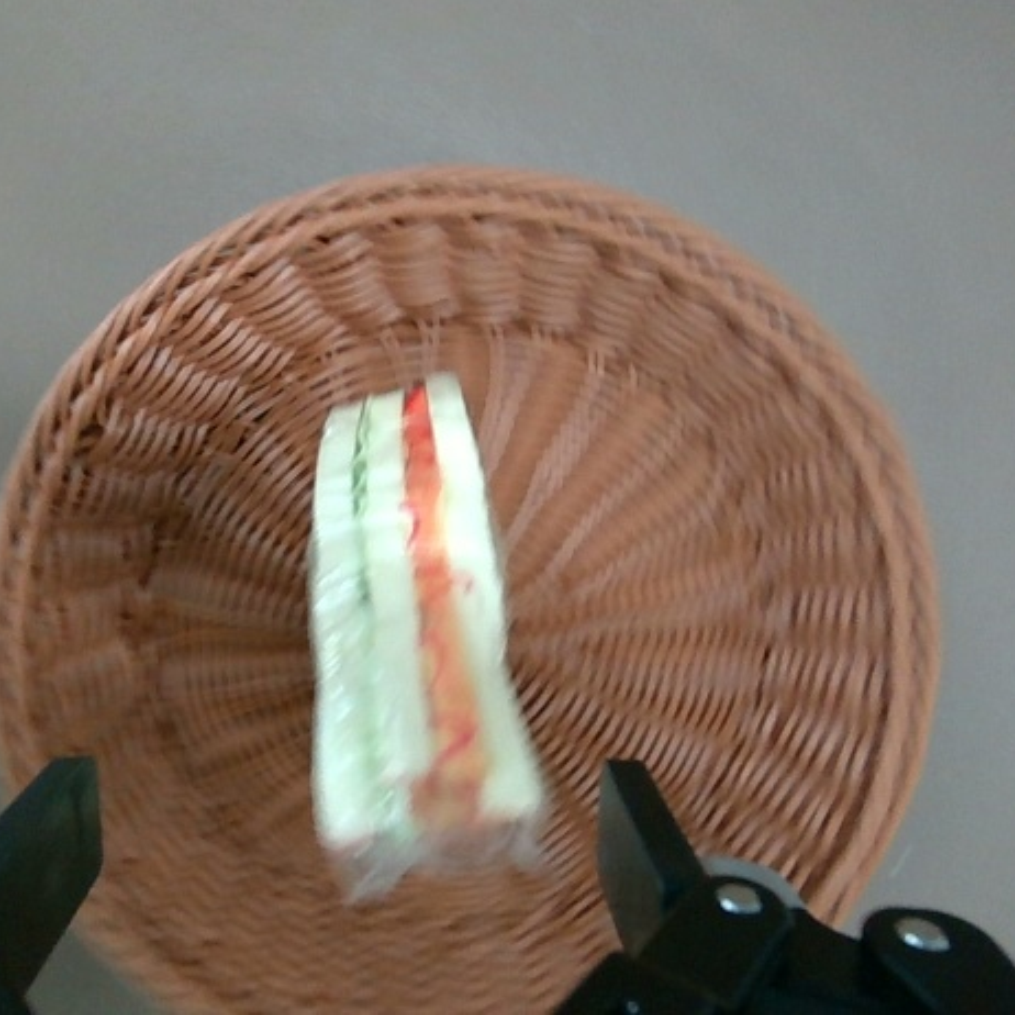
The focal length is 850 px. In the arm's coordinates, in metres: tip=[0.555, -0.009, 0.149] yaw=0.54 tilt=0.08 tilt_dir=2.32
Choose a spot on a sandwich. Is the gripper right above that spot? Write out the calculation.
Sandwich: at (418, 620)
Spot straight below the gripper: (367, 715)
Error right in the picture ≈ 0.011 m
Error up in the picture ≈ 0.019 m
Picture right, in the arm's axes = (cos(yaw), sin(yaw)) = (cos(0.54), sin(0.54)) = (0.858, 0.514)
Picture up, in the arm's axes = (-sin(yaw), cos(yaw)) = (-0.514, 0.858)
Move = error right × picture right + error up × picture up = 0.011 × (0.858, 0.514) + 0.019 × (-0.514, 0.858) = (0.000, 0.022) m
Goal = tip + move = (0.555, -0.009) + (0.000, 0.022) = (0.555, 0.013) m
Length of the move = √(0.000² + 0.022²) = 0.022 m
Lined up (within 0.02 m)? 0.022 ≥ 0.02, so no
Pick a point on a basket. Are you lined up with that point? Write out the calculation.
Basket: at (150, 532)
Spot straight below the gripper: (367, 715)
Error right in the picture ≈ -0.083 m
Error up in the picture ≈ 0.030 m
Picture right, in the arm's axes = (cos(yaw), sin(yaw)) = (cos(0.54), sin(0.54)) = (0.858, 0.514)
Picture up, in the arm's axes = (-sin(yaw), cos(yaw)) = (-0.514, 0.858)
Move = error right × picture right + error up × picture up = -0.083 × (0.858, 0.514) + 0.030 × (-0.514, 0.858) = (-0.087, -0.017) m
Goal = tip + move = (0.555, -0.009) + (-0.087, -0.017) = (0.468, -0.026) m
Length of the move = √((-0.087)² + (-0.017)²) = 0.089 m
Lined up (within 0.02 m)? 0.089 ≥ 0.02, so no
